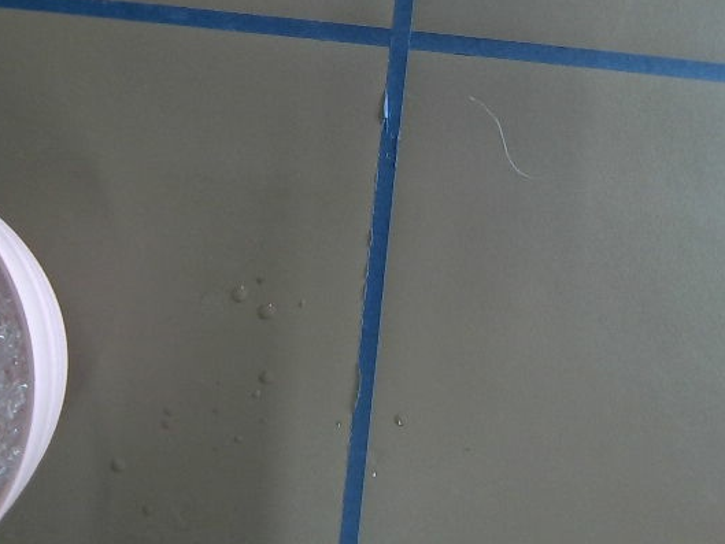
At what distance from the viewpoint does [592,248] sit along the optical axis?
34.7cm

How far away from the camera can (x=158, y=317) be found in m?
0.349

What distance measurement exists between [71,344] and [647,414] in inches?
12.58

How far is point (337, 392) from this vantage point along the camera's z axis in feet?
1.147

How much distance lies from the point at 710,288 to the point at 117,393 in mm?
332

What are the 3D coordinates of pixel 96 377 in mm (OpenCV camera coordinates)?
(-145, 58, 350)

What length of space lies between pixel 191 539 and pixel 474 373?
0.593 ft

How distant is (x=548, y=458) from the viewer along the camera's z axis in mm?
350

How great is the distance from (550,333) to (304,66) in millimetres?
199

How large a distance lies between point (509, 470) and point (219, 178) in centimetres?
22.6

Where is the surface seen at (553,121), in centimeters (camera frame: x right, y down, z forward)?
(10.5, -8.3, 34.5)

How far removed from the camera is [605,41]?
34.4 cm

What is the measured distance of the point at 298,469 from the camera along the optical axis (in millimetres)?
351

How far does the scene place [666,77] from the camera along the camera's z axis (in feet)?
1.130

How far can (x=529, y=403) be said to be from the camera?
349 mm

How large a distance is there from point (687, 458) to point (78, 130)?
381mm

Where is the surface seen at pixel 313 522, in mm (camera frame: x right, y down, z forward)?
(-27, 138, 351)

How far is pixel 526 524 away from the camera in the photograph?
13.81 inches
